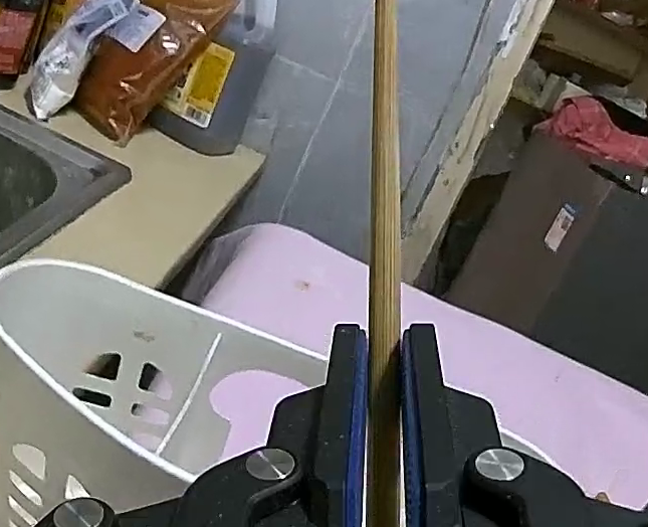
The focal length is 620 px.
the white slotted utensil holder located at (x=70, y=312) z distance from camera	19.5 cm.
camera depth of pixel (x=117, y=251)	43.9 cm.
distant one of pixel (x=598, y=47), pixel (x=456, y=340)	Pixel (x=598, y=47).
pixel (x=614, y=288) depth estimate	119.3 cm.
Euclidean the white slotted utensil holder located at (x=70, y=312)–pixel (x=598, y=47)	209.4 cm.
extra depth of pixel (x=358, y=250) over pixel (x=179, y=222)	30.5 cm.
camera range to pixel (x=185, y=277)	53.1 cm.
